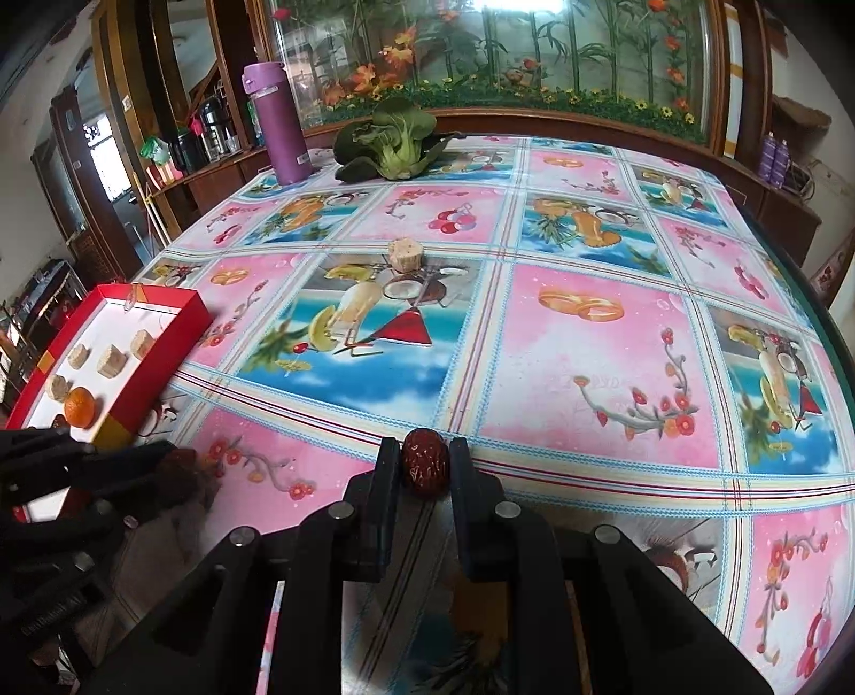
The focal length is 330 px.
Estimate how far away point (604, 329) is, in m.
0.163
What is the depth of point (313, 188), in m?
0.386
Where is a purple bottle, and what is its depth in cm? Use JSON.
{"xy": [283, 148], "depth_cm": 39.3}
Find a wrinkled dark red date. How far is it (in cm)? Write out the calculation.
Position in the image: (422, 452)
Edge pixels: (425, 428), (425, 497)
Apparent size = 497 - 428 = 69 px
Physical size ≈ 2.6 cm
Depth = focal length × physical size / apparent size = 330 × 2.6 / 69 = 12.4 cm
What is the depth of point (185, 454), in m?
0.126
